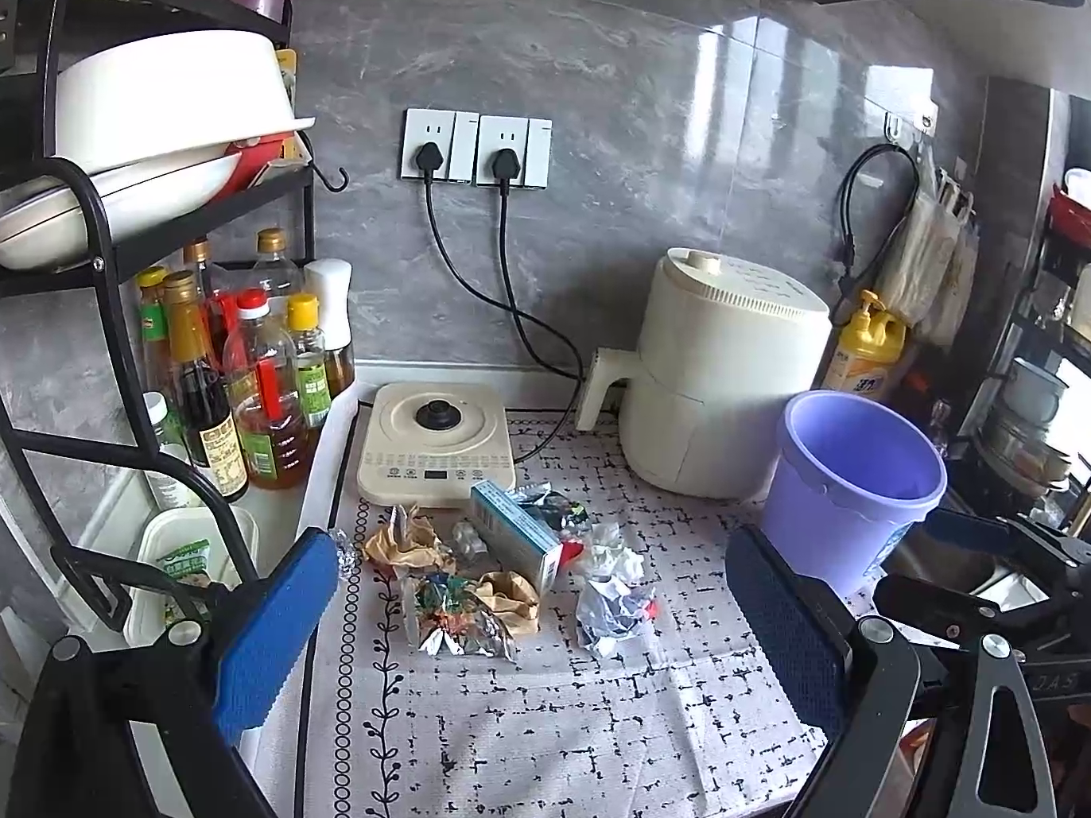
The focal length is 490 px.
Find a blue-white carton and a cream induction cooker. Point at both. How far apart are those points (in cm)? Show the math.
Blue-white carton: pixel (516, 535), depth ~ 40.9 cm
Cream induction cooker: pixel (436, 455), depth ~ 53.8 cm
Offset in the image plane ~ 10.6 cm
Depth offset = 53.8 - 40.9 = 12.9 cm
Total distance = sqrt(offset in the image plane**2 + depth offset**2) = sqrt(10.6**2 + 12.9**2) = 16.7 cm
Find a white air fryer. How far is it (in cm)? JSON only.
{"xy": [725, 370], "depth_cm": 46.7}
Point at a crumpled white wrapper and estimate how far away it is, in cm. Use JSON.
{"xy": [614, 601], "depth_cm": 36.4}
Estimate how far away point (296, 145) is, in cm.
46.3
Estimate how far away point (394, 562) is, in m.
0.387
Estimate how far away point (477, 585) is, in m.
0.369
